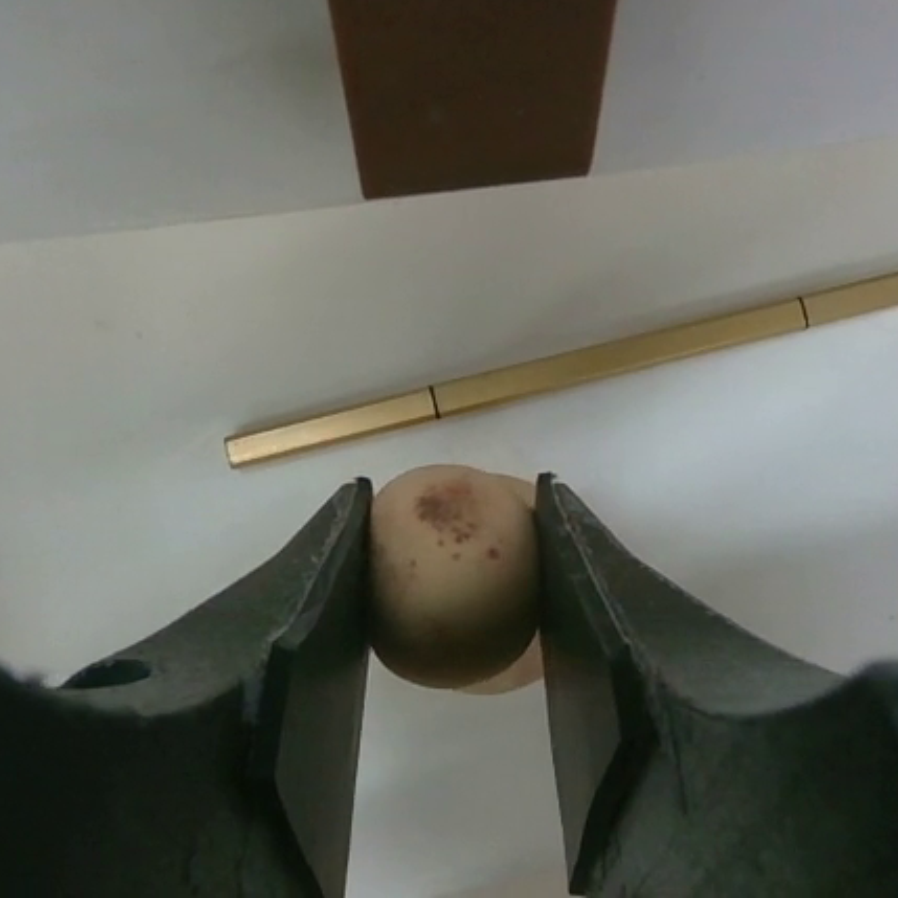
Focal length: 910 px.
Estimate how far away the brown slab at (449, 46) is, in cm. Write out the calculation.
Real size ≈ 2.0 cm
Opposite edges: (335, 46), (610, 46)
Size in pixels = 610 - 335 = 275 px
Depth = focal length * real size / size in pixels = 910 * 2.0 / 275 = 6.6 cm
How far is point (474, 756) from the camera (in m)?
0.172
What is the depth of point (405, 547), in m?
0.121
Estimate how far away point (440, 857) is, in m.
0.171
